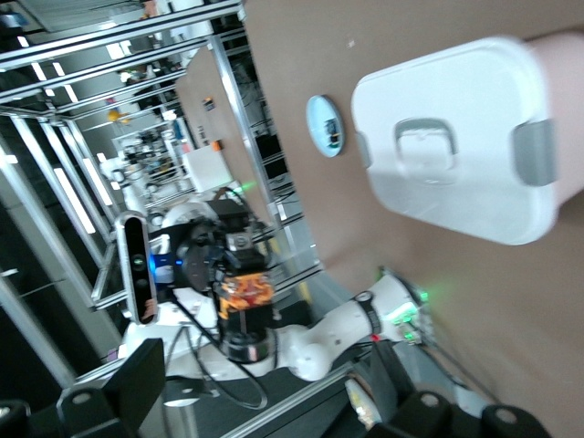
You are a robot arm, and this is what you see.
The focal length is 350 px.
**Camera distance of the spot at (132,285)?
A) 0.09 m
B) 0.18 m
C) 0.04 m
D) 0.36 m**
D)

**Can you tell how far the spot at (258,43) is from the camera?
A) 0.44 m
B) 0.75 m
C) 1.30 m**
C)

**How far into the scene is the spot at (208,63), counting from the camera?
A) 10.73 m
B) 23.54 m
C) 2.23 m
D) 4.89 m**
C)

